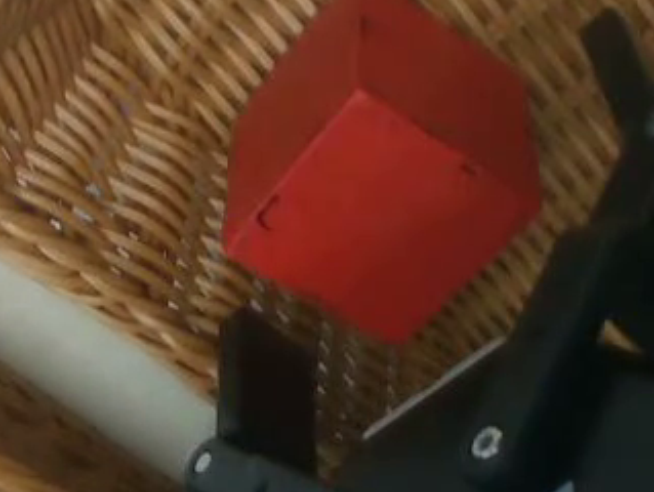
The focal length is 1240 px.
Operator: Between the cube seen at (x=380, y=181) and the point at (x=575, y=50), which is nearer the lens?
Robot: cube seen at (x=380, y=181)
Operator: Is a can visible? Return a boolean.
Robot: False
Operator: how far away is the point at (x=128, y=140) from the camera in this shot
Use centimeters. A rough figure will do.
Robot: 30
